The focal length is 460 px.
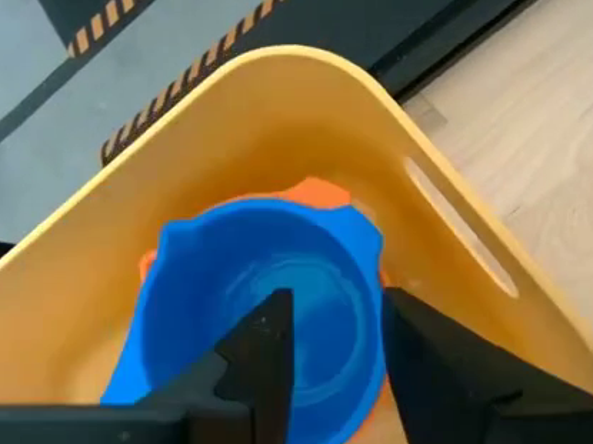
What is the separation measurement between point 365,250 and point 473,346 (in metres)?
0.052

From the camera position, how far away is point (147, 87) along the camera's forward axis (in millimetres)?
1303

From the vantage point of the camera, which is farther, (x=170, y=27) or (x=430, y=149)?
(x=170, y=27)

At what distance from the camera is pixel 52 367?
18.6 centimetres

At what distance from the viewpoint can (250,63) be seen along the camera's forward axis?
0.124m

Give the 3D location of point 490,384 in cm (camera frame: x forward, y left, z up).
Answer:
(6.2, -2.6, -2.2)

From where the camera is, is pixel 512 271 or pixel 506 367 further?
pixel 512 271

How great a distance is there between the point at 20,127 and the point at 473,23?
158.5 centimetres

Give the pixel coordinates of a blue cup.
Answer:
[252, 303]

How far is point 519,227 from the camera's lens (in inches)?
6.58

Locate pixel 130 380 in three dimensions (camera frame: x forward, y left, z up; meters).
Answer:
(0.137, 0.050, -0.047)

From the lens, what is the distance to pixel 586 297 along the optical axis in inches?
6.14

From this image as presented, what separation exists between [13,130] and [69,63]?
0.276 m

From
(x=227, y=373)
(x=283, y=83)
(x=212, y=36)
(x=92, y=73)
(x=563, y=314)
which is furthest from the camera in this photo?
(x=92, y=73)

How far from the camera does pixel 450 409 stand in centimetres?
6.8

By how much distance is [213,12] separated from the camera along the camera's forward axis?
4.227 ft

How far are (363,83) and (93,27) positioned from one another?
5.137 ft

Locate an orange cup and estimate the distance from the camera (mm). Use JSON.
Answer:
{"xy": [323, 196], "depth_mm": 134}

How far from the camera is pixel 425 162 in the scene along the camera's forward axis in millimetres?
112
